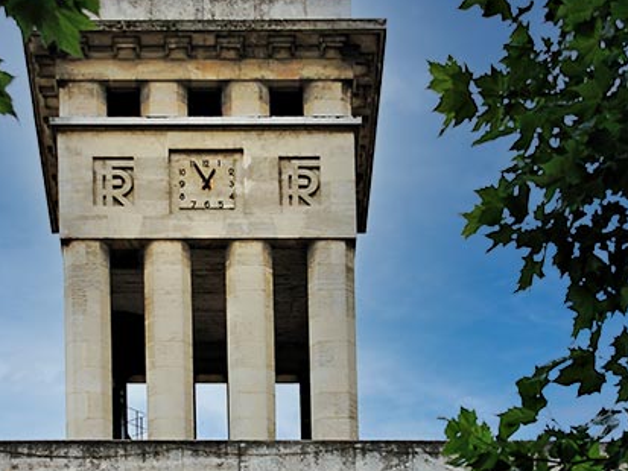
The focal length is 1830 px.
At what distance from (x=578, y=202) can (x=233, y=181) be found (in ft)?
94.0

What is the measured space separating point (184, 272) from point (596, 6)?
27.8 meters

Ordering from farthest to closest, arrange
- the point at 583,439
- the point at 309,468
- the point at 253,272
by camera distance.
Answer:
the point at 253,272, the point at 309,468, the point at 583,439

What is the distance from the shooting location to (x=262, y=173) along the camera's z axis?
3982 cm

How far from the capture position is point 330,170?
39998 mm

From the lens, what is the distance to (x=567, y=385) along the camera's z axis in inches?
472

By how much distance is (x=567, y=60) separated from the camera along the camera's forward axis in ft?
39.8

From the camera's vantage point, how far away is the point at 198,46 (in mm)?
39884

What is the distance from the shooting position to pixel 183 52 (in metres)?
40.0

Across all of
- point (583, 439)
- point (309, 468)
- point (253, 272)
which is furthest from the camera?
point (253, 272)

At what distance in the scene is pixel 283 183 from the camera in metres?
40.0

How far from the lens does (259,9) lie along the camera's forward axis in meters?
40.5

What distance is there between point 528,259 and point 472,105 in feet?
4.30

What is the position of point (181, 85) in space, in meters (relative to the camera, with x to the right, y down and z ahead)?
(-2.90, -3.28, 40.17)

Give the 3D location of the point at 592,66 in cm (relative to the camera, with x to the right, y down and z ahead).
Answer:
(180, -110, 1198)

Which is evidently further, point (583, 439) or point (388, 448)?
point (388, 448)

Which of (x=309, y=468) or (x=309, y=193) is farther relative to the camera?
(x=309, y=193)

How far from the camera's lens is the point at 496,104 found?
505 inches

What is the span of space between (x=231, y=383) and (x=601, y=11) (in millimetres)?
27156

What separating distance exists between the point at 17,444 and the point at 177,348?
6.48 metres

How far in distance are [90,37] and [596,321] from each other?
2892 cm

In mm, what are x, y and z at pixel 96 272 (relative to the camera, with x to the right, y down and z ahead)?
(-4646, 795, 39080)

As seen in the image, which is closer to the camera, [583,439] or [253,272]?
[583,439]
